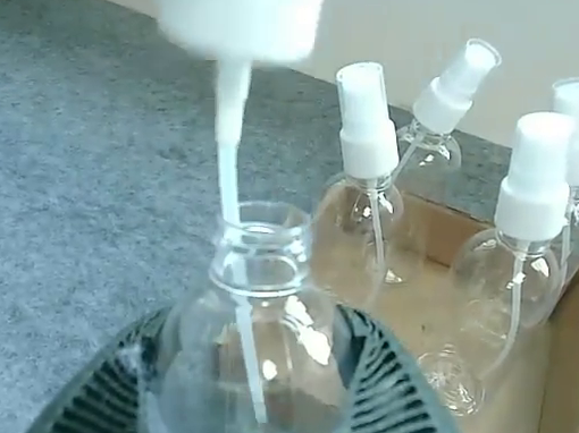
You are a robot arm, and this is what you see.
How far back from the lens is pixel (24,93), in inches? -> 17.3 inches
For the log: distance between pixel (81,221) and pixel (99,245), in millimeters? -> 27 millimeters
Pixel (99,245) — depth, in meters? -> 0.309 meters
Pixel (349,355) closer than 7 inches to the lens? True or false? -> true
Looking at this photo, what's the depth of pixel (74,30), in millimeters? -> 549 millimeters
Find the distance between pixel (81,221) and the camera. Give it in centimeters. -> 32.4 centimeters
